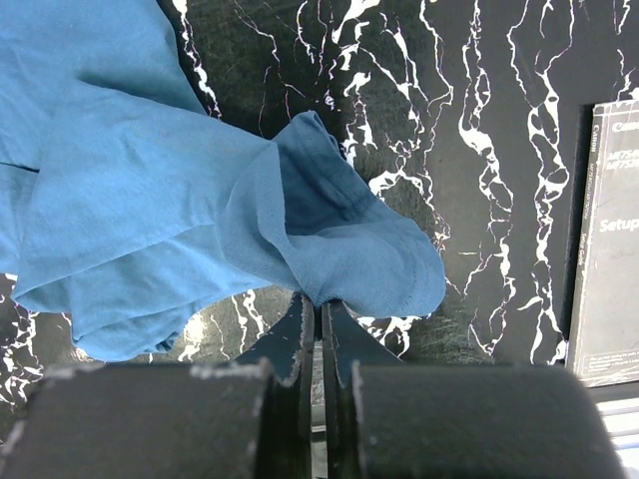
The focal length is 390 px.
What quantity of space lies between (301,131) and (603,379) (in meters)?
0.368

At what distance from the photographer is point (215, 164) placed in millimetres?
238

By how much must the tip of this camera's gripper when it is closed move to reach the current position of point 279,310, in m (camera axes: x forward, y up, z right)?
(0.195, -0.040, -0.037)

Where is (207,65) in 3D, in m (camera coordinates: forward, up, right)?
(0.280, 0.129, -0.084)

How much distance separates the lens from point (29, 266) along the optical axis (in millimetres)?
249

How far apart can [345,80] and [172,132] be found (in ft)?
0.430

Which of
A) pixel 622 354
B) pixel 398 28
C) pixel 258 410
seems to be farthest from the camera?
pixel 622 354

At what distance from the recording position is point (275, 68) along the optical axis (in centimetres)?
28.2

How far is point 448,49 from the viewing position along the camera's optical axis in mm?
284

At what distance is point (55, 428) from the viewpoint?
3.1cm

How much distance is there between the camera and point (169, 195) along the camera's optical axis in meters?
0.246

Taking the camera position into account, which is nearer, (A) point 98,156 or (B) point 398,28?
(A) point 98,156

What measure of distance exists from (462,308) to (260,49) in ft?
0.892

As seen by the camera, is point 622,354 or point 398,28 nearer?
point 398,28

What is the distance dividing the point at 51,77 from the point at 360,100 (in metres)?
0.216

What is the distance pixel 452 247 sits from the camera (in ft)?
1.093

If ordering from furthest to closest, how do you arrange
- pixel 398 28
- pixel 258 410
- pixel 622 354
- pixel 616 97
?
pixel 622 354, pixel 616 97, pixel 398 28, pixel 258 410

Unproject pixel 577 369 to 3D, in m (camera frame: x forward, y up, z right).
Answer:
(0.366, -0.119, 0.241)

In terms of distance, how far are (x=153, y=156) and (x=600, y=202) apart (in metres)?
0.338

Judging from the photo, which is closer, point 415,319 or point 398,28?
point 398,28

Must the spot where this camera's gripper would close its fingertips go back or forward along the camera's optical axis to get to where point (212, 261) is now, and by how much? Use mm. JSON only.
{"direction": "forward", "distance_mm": 127}

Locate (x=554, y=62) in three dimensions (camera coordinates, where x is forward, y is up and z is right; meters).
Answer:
(0.291, 0.136, 0.174)

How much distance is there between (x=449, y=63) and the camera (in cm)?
28.7

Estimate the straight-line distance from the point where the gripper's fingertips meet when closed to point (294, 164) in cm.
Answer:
12.8

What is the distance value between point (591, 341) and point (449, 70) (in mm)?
276

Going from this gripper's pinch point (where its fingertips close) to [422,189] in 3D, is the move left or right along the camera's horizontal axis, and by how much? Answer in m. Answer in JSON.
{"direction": "right", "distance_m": 0.082}

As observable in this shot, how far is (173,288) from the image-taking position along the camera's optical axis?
0.917 ft
